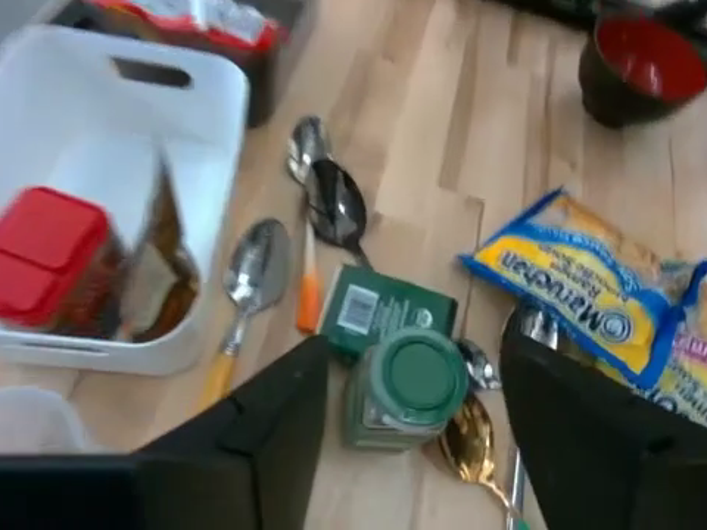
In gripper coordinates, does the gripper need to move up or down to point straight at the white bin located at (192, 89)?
You'd move up.
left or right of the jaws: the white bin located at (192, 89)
Left.
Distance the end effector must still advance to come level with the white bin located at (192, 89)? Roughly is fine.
25 centimetres.
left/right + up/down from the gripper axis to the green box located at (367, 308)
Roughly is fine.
Left by 1 centimetre, then down by 7 centimetres.
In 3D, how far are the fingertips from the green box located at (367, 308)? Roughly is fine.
19 centimetres.
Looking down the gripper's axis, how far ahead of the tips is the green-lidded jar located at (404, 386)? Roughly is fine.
8 centimetres.
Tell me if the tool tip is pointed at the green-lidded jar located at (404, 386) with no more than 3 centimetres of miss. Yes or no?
No.
